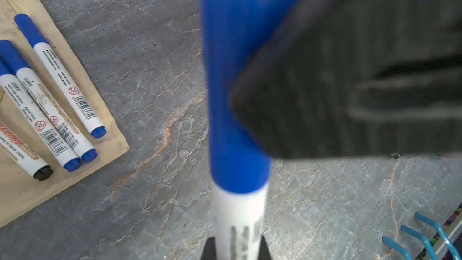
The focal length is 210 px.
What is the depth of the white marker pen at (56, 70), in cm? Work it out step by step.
Physical span ≈ 13.9 cm
Edge pixels: (19, 14), (101, 136)
Span in pixels = √((101 − 19)² + (136 − 14)²) = 147 px
Depth = focal length × physical span / span in pixels = 210 × 13.9 / 147 = 19.9 cm
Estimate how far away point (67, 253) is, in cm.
18.4
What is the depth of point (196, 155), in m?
0.236
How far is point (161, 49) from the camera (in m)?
0.262
